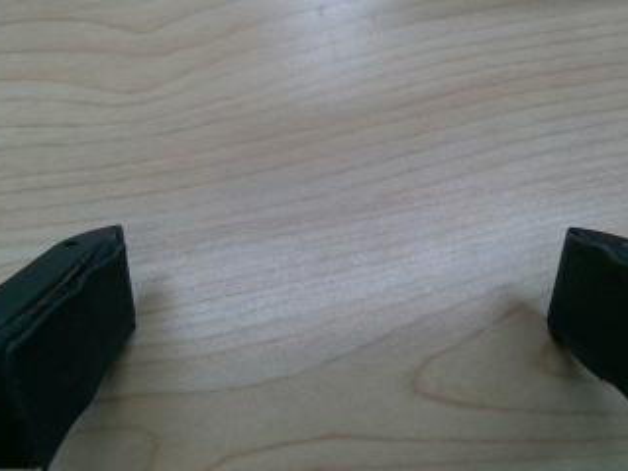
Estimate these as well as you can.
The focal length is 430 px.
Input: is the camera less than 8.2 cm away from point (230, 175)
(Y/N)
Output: N
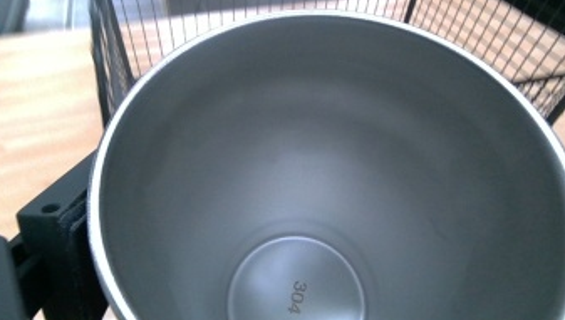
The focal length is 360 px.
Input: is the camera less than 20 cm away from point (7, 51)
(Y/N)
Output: N
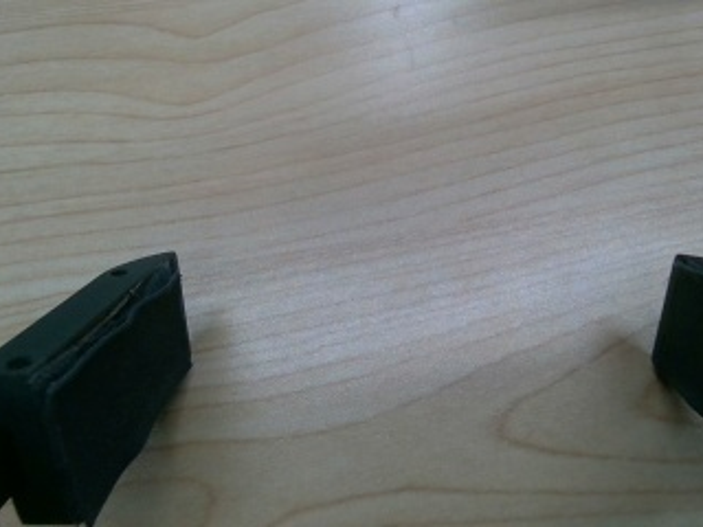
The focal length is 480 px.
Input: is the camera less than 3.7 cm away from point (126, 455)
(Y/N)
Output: N
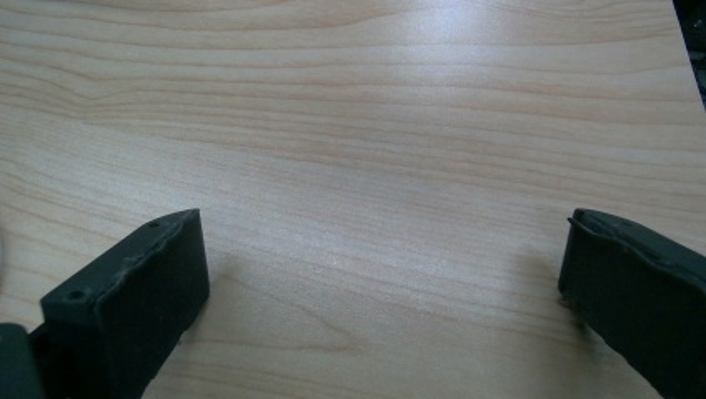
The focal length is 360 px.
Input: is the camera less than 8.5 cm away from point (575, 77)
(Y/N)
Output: N
